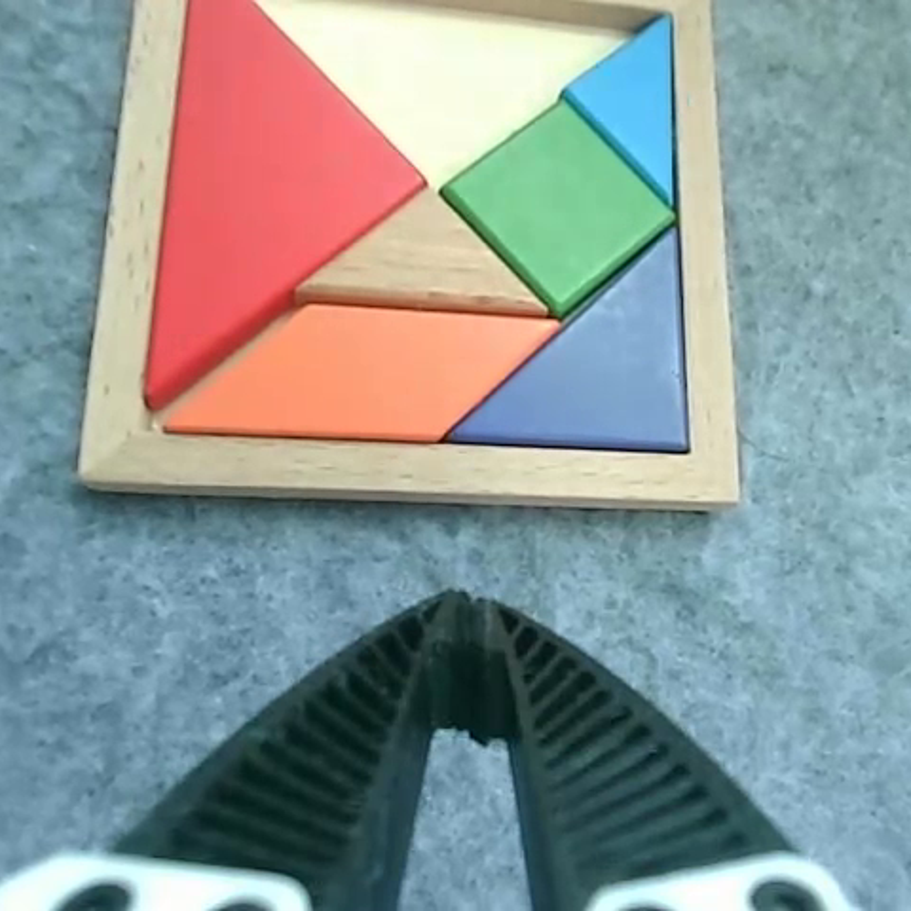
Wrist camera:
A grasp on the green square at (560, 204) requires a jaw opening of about 3.5 centimetres.
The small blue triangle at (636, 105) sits 18.7 centimetres from the camera.
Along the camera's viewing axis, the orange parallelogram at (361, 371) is 16.3 centimetres out.
